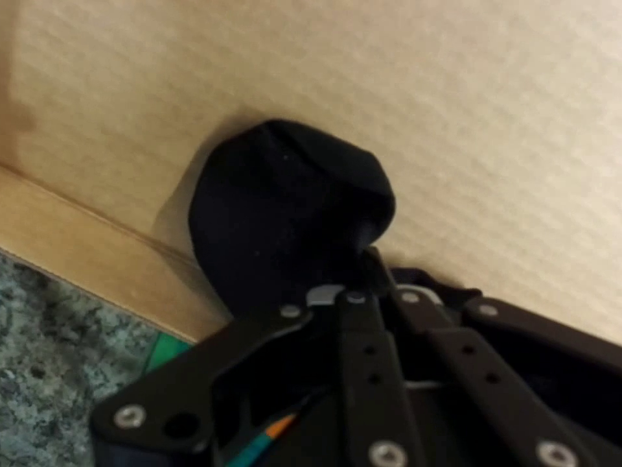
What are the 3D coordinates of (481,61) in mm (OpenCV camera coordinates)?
(59, -61, 173)

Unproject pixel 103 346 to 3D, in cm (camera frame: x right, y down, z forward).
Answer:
(-9.6, 5.3, 21.4)

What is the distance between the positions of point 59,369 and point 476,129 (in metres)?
0.210

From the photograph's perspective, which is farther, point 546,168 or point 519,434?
point 546,168

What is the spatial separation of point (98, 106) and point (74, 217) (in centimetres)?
4.2

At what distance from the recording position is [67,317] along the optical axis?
207mm

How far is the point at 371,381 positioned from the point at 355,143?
109 mm

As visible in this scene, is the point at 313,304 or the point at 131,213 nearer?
the point at 313,304

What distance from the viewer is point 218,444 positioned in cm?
9.2

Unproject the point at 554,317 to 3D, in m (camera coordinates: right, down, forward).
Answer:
(0.104, 0.036, 0.213)

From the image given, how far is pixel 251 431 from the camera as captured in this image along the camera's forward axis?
0.356 ft

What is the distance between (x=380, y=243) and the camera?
7.69 inches

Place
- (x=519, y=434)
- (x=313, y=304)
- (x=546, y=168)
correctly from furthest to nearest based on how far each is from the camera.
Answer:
(x=546, y=168)
(x=313, y=304)
(x=519, y=434)

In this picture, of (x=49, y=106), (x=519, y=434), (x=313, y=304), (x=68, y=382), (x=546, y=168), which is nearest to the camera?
(x=519, y=434)

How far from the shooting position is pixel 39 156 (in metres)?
0.171

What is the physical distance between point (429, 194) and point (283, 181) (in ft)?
0.207

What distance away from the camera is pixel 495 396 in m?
0.087

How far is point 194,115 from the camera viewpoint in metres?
0.173

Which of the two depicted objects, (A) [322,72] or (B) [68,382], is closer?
(A) [322,72]

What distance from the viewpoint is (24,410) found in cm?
22.3

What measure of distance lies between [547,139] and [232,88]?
0.118m

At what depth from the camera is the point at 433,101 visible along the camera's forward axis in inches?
6.96

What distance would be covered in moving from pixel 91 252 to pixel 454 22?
148 millimetres
